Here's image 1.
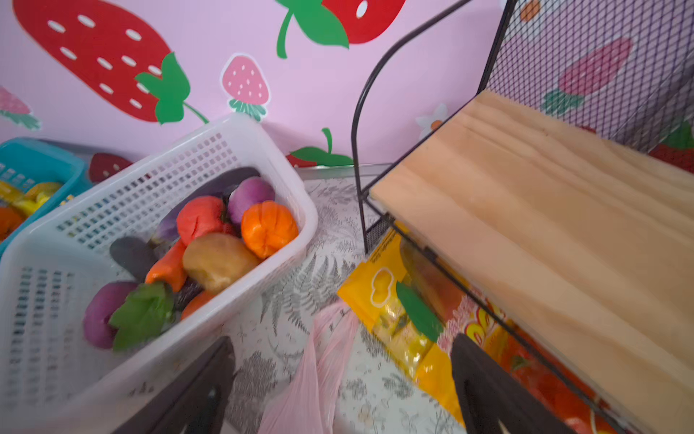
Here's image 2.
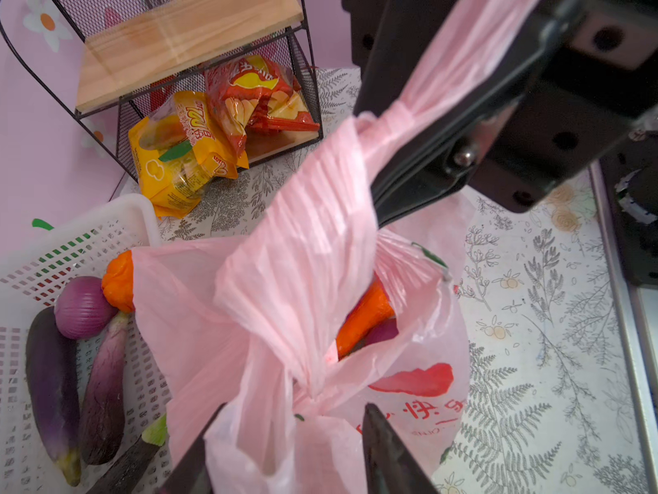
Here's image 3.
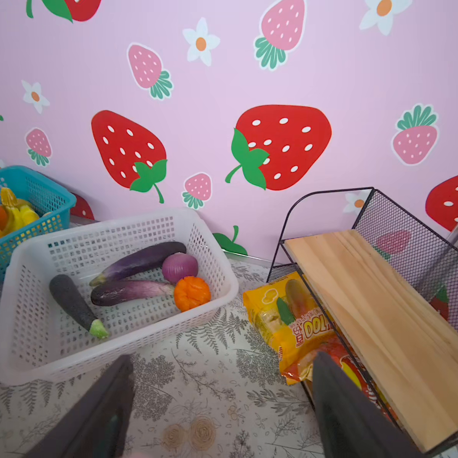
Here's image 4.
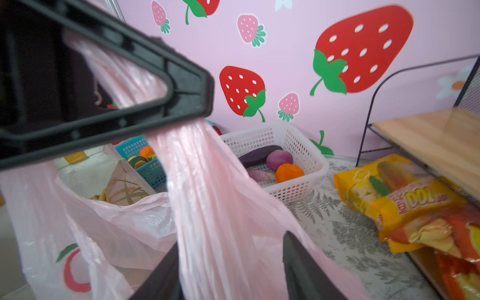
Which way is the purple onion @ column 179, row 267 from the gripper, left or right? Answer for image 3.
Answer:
Aligning the TCP with the purple onion @ column 179, row 267 requires a shift to the left.
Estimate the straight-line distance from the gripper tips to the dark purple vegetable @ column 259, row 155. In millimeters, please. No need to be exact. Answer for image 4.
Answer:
The separation between the fingertips and the dark purple vegetable @ column 259, row 155 measures 438 millimetres.
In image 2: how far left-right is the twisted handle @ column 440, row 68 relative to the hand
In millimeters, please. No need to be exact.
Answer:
With respect to the gripper tips, the lateral displacement of the twisted handle @ column 440, row 68 is 34 millimetres to the right.
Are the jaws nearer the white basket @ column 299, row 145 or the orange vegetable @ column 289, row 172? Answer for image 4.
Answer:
The jaws are nearer to one of the white basket @ column 299, row 145 and the orange vegetable @ column 289, row 172, namely the orange vegetable.
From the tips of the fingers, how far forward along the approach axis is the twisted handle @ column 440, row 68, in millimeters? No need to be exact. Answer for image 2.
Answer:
Only counting the approach direction, the twisted handle @ column 440, row 68 is forward of the fingertip plane by 15 millimetres.
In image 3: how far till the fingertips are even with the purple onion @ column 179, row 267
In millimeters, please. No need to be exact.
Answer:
The approach depth from the fingertips to the purple onion @ column 179, row 267 is about 360 millimetres.
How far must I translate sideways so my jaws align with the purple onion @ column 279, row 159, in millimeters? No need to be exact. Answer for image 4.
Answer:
Taken left-right from the claw, the purple onion @ column 279, row 159 is located 119 millimetres to the right.
